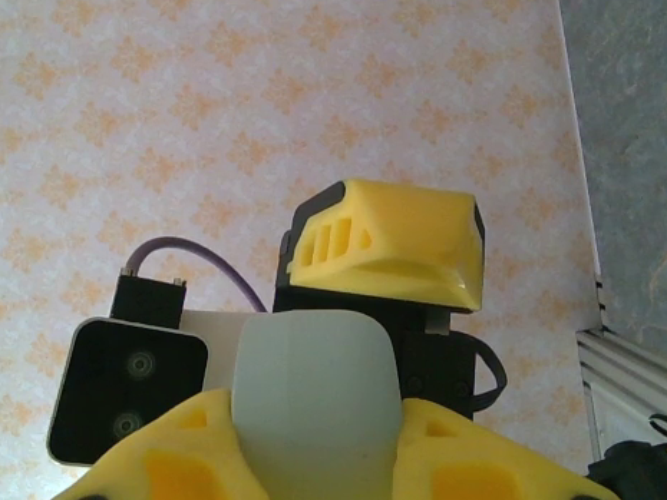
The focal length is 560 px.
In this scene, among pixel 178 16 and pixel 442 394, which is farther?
pixel 178 16

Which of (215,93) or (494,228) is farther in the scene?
(494,228)

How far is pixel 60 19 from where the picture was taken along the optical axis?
2.269 ft

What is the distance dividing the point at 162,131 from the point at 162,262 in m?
0.172

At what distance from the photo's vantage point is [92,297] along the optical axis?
0.740 m

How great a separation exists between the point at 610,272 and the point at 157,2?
65.6 cm

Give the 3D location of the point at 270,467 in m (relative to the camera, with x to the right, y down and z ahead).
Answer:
(-0.008, 0.027, 0.072)

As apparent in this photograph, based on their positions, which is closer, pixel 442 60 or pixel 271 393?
pixel 271 393

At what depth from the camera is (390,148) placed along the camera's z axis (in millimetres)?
743

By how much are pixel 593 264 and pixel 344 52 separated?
1.478ft

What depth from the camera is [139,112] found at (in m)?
0.713

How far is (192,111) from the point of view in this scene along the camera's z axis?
71.8 centimetres

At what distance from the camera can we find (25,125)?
706 millimetres

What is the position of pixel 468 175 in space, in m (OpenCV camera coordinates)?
(0.183, -0.102, 0.755)

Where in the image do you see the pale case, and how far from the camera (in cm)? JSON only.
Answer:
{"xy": [309, 404], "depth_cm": 8.5}

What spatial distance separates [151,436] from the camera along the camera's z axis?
0.256 feet

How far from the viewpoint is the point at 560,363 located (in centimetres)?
79.7

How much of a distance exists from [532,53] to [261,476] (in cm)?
78.0
